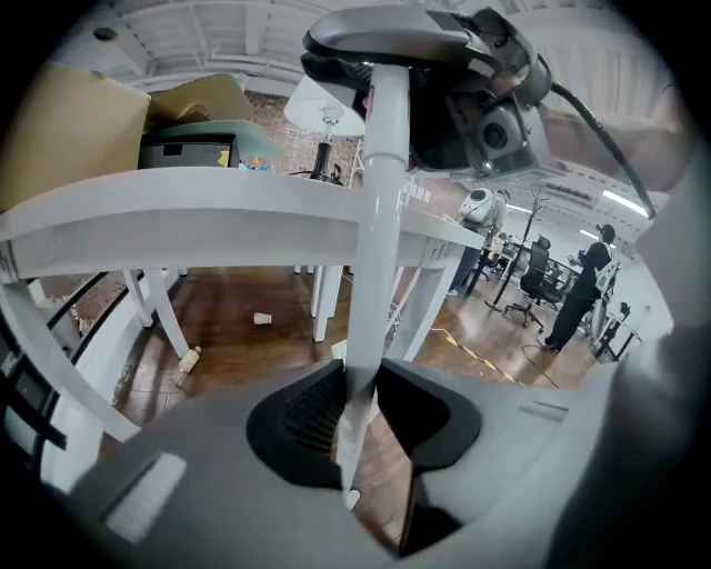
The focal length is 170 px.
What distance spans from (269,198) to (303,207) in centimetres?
2.2

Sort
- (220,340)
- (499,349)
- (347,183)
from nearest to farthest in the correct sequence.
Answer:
(220,340)
(499,349)
(347,183)

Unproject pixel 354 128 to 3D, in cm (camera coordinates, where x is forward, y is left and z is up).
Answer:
(35.9, 0.6, 40.3)

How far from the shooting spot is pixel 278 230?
12.1cm

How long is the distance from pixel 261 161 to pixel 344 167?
144.7cm

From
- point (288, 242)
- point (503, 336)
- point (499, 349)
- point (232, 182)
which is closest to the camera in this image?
point (232, 182)

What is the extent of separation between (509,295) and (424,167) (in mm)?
4113

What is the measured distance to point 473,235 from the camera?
231mm

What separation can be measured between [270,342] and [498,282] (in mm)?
5015

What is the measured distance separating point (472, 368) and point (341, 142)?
3607 millimetres

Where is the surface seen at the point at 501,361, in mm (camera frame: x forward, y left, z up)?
(1028, -1166, -667)

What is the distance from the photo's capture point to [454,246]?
26.8 centimetres

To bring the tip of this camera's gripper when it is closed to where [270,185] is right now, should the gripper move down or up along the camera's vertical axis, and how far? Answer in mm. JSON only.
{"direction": "up", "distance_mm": 108}

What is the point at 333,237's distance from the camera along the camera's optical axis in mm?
149

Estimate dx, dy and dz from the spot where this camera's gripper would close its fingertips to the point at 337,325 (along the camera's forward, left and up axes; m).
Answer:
(1.005, 0.144, -0.258)

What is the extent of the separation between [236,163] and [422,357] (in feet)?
4.07

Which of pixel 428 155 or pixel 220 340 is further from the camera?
pixel 220 340

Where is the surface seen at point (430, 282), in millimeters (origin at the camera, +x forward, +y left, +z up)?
(301, -138, -7)

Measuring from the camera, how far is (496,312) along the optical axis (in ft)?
6.14

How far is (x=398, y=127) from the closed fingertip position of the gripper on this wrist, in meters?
0.14

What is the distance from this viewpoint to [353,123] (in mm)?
340

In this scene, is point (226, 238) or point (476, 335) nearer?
point (226, 238)

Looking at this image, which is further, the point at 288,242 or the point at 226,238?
the point at 288,242

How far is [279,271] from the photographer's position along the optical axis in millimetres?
1623

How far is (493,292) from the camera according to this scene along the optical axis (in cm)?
269.9

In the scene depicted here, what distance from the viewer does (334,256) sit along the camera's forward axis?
0.16 metres

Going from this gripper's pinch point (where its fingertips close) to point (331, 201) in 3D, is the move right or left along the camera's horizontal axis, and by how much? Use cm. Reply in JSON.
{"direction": "left", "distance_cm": 2.5}
